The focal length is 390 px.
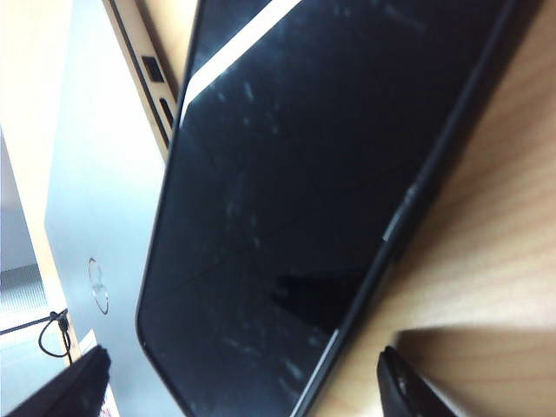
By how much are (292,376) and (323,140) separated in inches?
2.42

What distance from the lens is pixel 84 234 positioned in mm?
269

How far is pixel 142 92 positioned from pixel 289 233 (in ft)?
0.33

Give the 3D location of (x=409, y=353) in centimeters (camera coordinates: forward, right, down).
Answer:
(10.3, 3.3, 3.8)

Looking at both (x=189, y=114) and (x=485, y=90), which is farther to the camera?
(x=189, y=114)

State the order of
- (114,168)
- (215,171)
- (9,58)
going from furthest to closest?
1. (9,58)
2. (114,168)
3. (215,171)

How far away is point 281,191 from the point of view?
0.324 feet

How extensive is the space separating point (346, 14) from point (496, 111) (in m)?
0.04

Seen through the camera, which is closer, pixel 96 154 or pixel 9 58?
pixel 96 154

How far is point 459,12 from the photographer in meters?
0.07

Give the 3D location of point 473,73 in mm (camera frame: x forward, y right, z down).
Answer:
(70, 33, -23)

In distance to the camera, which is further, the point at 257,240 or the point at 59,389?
the point at 257,240

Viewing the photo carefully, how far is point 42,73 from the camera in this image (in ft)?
1.23

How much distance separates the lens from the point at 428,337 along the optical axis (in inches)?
3.85

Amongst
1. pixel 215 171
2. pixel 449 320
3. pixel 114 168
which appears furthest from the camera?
pixel 114 168

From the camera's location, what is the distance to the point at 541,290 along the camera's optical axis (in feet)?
0.25

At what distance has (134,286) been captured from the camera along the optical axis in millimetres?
206

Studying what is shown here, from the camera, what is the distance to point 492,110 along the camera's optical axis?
7.7 centimetres

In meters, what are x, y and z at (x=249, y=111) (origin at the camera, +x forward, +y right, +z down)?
(0.102, -0.009, -0.025)

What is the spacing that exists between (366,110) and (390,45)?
0.01 metres

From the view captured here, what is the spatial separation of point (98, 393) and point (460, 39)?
0.350 feet

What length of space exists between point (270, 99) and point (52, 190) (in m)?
0.30

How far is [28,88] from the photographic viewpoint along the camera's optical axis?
0.45 m
